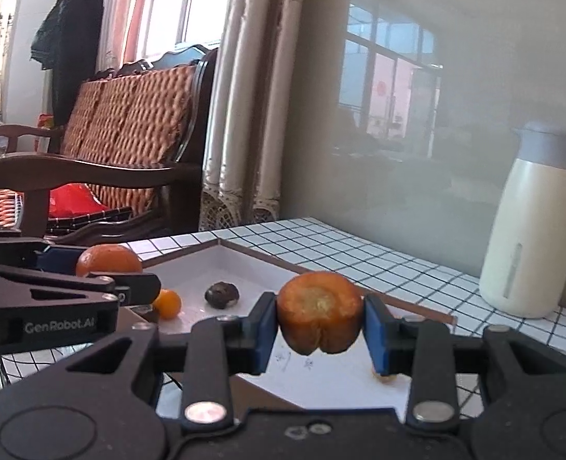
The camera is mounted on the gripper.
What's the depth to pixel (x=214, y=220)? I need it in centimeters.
Pixel (x=214, y=220) sits about 93.4 cm away.

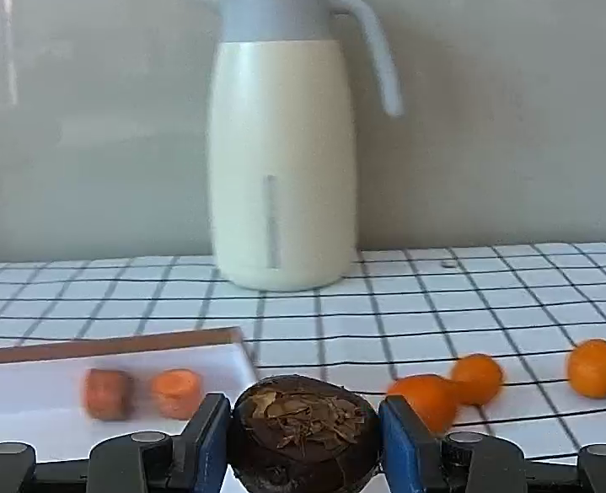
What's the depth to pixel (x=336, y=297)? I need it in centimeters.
Pixel (x=336, y=297) sits about 54.5 cm away.

